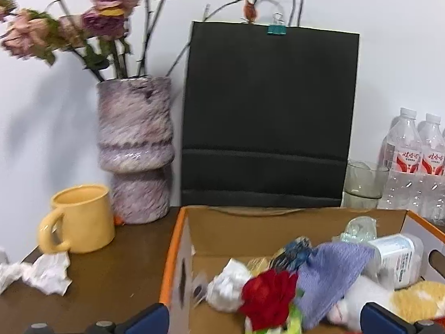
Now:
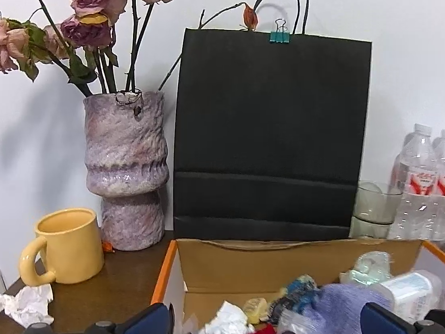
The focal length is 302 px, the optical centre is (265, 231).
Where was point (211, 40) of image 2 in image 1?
[215, 32]
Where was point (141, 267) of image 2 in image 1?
[150, 238]
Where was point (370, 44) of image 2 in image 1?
[358, 35]
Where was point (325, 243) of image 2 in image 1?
[318, 210]
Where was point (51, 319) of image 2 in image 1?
[69, 282]
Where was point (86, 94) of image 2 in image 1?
[100, 79]
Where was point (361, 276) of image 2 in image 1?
[351, 238]
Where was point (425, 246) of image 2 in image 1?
[410, 215]
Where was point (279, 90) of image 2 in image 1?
[276, 76]
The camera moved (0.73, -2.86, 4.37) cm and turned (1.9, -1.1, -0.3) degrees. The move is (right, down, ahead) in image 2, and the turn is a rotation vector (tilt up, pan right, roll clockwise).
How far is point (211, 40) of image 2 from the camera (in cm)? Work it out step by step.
Match in image 1: (215, 32)
Lens distortion: too large to triangulate
Depth by eye ≈ 33.0 cm
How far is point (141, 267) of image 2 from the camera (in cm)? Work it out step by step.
Match in image 1: (150, 238)
Lens distortion: too large to triangulate
Depth by eye ≈ 39.8 cm
